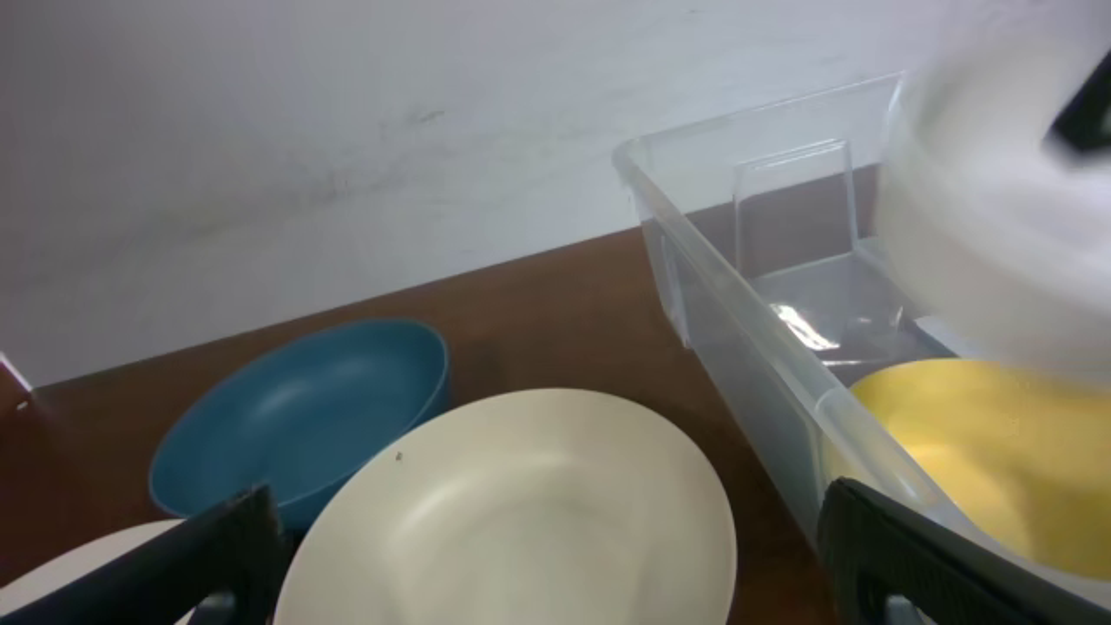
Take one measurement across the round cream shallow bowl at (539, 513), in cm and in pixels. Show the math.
Actual size ≈ 19.5 cm
Opposite edges: (327, 506), (728, 506)
Apparent size = 728 − 327 = 401 px
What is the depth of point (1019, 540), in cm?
23.3
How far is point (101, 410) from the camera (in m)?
0.541
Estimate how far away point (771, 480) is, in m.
0.298
